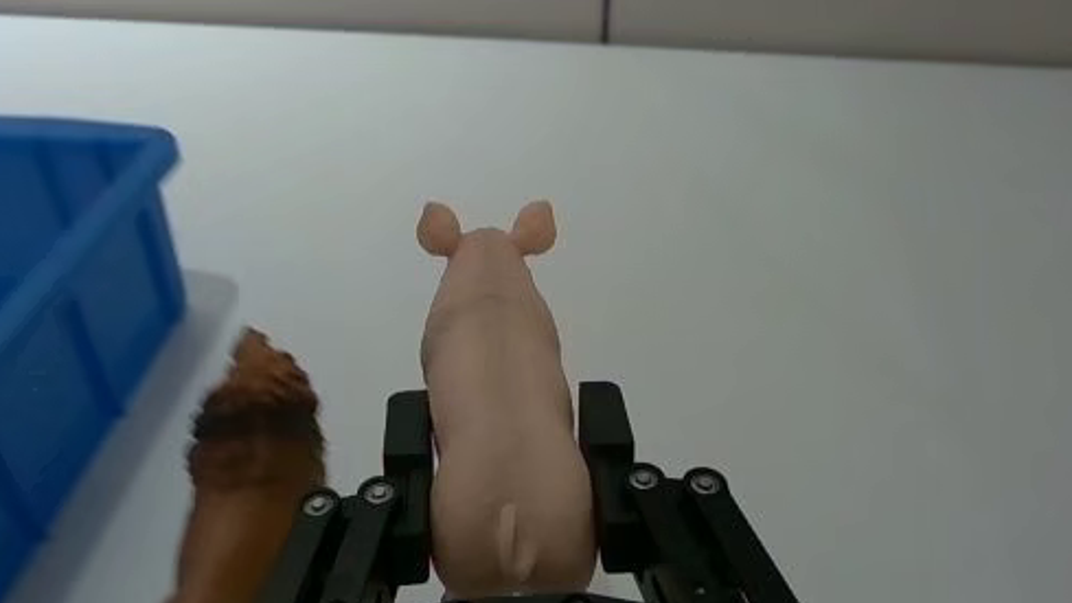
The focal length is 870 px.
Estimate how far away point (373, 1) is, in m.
0.546
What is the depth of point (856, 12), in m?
0.496
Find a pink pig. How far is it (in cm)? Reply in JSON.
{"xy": [511, 496], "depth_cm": 14.4}
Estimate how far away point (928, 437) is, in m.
0.282
